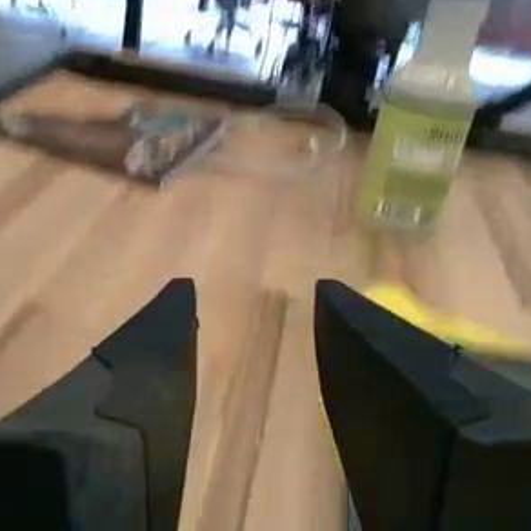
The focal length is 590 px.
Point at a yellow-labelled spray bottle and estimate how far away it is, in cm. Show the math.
Location: (430, 95)
Endpoints: (382, 97), (469, 122)
Size in the image = √((469 − 382)² + (122 − 97)²) = 91 px
True size ≈ 6.7 cm
Depth = focal length × true size ÷ size in the image = 590 × 6.7 ÷ 91 = 43.4 cm
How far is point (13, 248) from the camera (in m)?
0.410
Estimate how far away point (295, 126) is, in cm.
72.7
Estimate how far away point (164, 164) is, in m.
0.548
